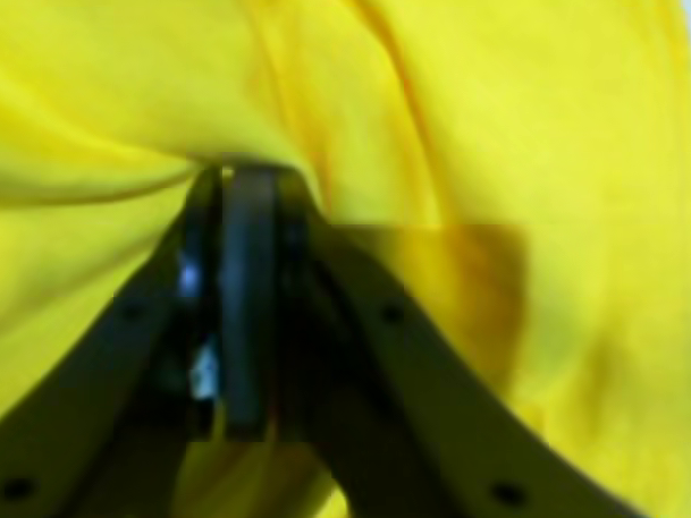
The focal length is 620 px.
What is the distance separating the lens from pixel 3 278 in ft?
0.353

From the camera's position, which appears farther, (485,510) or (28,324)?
(28,324)

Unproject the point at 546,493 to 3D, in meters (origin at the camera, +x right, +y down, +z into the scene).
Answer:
(0.018, 0.022, 0.060)

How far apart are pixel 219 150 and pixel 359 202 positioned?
2.7 cm

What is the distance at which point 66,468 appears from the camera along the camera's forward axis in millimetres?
56

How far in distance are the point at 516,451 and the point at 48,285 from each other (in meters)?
0.086

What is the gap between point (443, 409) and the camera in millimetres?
69

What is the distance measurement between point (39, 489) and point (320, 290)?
0.047 m

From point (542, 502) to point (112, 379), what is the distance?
1.82 inches

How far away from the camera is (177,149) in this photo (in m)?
0.111

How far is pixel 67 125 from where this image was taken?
0.354 ft

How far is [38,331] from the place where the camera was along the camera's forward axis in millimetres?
109

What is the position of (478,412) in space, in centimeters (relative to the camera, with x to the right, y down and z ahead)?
(1.4, 1.7, 6.9)

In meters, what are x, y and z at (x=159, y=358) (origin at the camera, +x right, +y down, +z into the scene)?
(-0.024, 0.013, 0.077)

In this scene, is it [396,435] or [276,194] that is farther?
[276,194]

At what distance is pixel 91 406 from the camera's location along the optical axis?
6.5 centimetres

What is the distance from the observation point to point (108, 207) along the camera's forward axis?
11.0 centimetres

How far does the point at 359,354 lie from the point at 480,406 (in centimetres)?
1.6

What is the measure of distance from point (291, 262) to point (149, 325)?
1.00 inches

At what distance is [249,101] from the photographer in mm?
110
